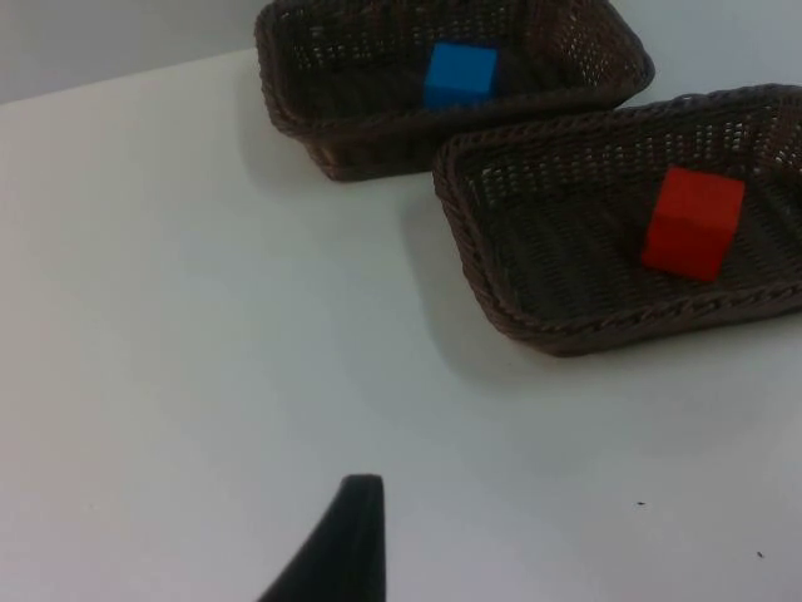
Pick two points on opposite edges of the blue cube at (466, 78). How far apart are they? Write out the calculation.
Real size: about 5.1 cm
Opposite edges: (427, 75), (494, 81)
Apparent size = sqrt((494 - 427)^2 + (81 - 75)^2) = 67 px
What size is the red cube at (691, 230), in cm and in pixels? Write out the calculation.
Real size: about 6.6 cm
Opposite edges: (680, 274), (706, 174)
Apparent size = sqrt((706 - 680)^2 + (274 - 174)^2) = 103 px
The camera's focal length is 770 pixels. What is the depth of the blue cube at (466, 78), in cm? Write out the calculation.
Distance = focal length * real size / apparent size = 770 * 5.1 / 67 = 58.6 cm
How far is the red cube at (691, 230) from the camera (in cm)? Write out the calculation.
Distance = focal length * real size / apparent size = 770 * 6.6 / 103 = 49.3 cm
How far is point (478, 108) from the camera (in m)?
0.552
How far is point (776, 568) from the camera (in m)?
0.398
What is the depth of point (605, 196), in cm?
56.9
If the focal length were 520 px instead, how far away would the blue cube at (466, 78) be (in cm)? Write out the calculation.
Distance = focal length * real size / apparent size = 520 * 5.1 / 67 = 39.6 cm
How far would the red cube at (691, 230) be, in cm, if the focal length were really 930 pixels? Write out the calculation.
Distance = focal length * real size / apparent size = 930 * 6.6 / 103 = 59.6 cm
